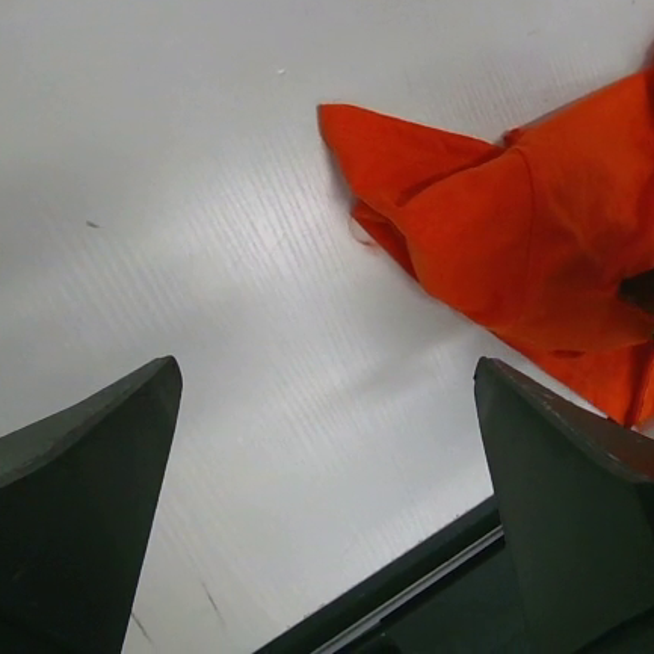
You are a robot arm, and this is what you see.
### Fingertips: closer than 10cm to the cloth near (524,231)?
no

